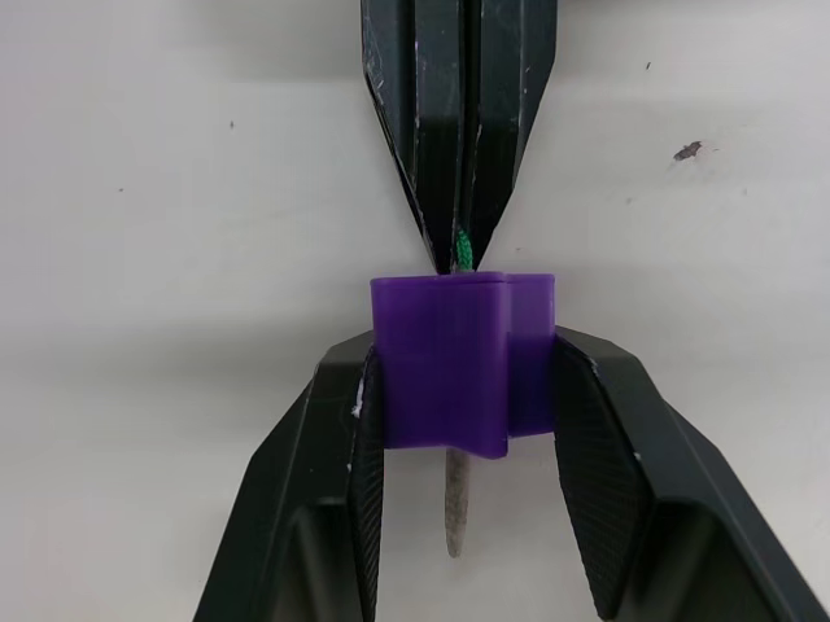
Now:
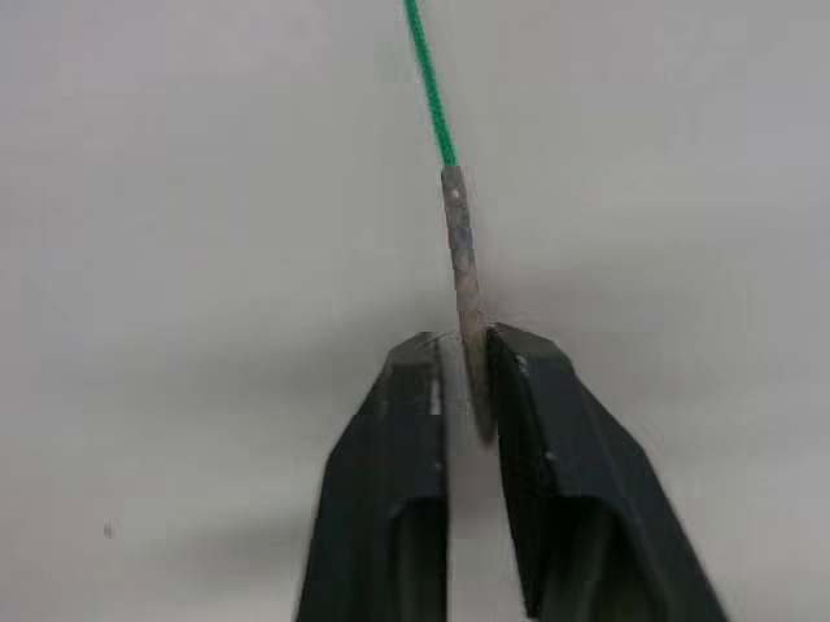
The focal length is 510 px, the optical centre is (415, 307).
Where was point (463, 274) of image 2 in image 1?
moved
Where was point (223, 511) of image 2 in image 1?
out of view
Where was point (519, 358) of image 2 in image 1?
on the gripper
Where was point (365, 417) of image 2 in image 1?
on the gripper
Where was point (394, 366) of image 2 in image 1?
on the gripper
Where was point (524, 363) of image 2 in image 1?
on the gripper
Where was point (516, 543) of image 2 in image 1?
on the gripper
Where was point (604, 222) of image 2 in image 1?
out of view
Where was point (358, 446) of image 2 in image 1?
on the gripper
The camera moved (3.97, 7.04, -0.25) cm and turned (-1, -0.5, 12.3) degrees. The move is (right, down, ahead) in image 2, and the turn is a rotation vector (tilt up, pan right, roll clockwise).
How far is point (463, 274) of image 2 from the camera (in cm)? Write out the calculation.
In image 1: it moved, so can't triangulate
Depth by eye ~ 9.7 cm
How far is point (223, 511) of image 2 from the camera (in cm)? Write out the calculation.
In image 1: out of view, so can't triangulate
Depth by eye ~ 10.4 cm
